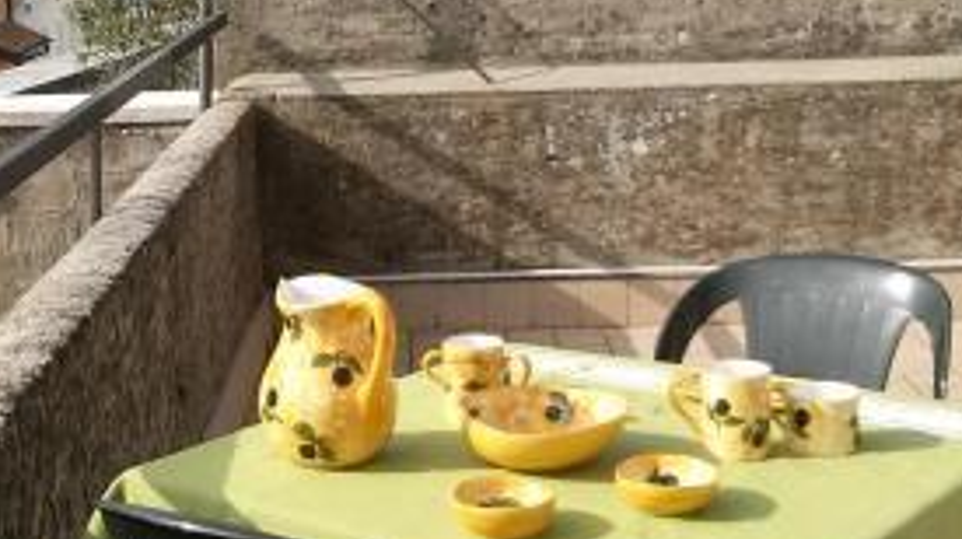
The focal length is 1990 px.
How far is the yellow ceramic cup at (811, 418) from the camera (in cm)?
273.2
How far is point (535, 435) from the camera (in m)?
2.74
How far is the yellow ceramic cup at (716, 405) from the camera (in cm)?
271.9
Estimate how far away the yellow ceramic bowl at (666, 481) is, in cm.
254.1
